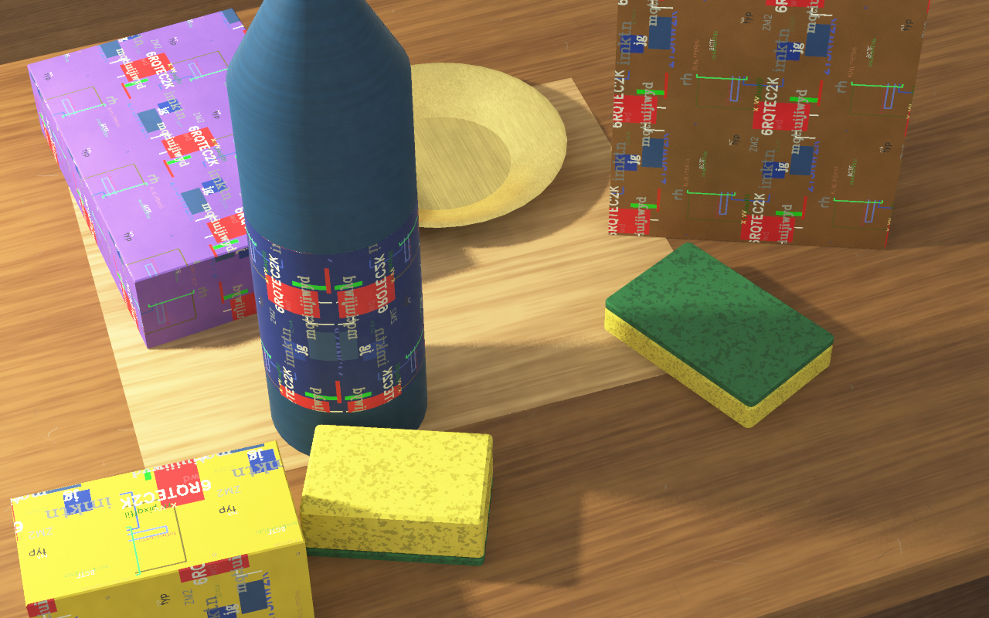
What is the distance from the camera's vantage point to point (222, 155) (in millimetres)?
1158

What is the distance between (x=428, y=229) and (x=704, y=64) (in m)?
0.208

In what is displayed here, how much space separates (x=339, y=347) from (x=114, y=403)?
16.8cm

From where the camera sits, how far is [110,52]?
1231 mm

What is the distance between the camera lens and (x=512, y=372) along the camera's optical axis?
1.104 metres

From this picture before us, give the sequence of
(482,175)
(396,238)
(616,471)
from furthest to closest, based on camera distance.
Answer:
(482,175), (616,471), (396,238)

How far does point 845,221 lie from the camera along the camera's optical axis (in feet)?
3.806

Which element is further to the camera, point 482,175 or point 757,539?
point 482,175

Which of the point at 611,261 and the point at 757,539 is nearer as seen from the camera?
the point at 757,539

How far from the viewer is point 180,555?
918 mm

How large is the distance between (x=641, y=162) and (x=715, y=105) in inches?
2.39

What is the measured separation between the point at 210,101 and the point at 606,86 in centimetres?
26.7

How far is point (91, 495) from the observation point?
945mm

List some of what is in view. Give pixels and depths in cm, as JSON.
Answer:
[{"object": "sponge", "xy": [718, 334], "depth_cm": 109.1}]

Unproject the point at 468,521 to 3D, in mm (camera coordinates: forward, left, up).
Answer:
(982, 13, -107)

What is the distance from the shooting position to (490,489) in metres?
1.026

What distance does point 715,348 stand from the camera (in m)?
1.083

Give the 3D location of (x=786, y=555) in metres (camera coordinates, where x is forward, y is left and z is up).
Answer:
(1.010, -0.152, -0.128)
